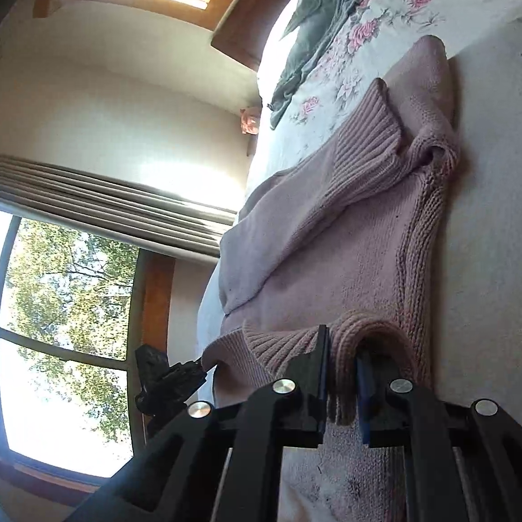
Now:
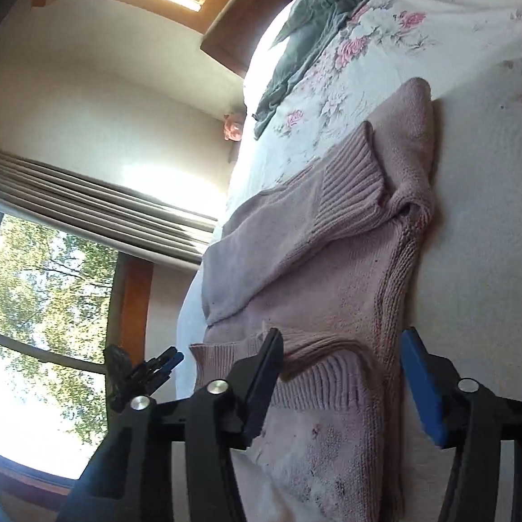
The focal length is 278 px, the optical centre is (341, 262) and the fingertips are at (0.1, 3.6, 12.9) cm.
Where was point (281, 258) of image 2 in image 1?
[295, 229]
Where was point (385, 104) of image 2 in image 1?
[398, 63]
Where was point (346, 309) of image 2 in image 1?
[364, 275]
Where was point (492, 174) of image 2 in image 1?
[519, 115]
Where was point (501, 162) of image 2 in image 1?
out of view
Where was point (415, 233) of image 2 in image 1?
[440, 181]
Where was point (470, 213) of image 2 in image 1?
[500, 155]
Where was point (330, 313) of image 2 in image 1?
[347, 282]
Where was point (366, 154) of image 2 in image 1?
[381, 107]
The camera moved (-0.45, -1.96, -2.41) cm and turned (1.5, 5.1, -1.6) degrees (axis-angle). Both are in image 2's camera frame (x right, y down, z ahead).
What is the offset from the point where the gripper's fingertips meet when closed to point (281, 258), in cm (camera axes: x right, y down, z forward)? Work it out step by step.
Same point in image 1: (295, 229)
Lens distortion: small
Corrected for the turn = (295, 229) rotated by (-1.5, -5.1, 1.6) degrees = (270, 234)
Parallax in y = 234 - 258 = -24 px
Pixels from centre = 234 - 262 = -28 px
Depth = (focal length * move down - pixels from centre * move ahead) / parallax = (278 * (-1.96) - (-28) * (-2.41)) / (-24) = (-544.88 - 67.48) / (-24) = -612.36 / (-24) = 25.5 cm
Right of the camera = (x - centre x) * depth / focal length = (281 - 341) * 25.5 / 278 = -5.5 cm
Down from the camera = (y - centre y) * depth / focal length = (258 - 262) * 25.5 / 278 = -0.4 cm
Offset = (right, down, depth) - fingertips = (-5.5, -0.4, 25.5) - (0.1, 3.6, 12.9) = (-5.6, -4.0, 12.6) cm
Would closing now pinch that exact spot? no
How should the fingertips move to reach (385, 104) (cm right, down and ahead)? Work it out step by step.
Same point in image 1: (398, 63)
Lens distortion: too large to triangulate
Depth by eye ~ 22.6 cm
Right of the camera ~ 4.1 cm
Down from the camera ~ -14.7 cm
Offset = (right, down, depth) - fingertips = (4.1, -14.7, 22.6) - (0.1, 3.6, 12.9) = (4.0, -18.3, 9.7) cm
Would closing now pinch that exact spot? no
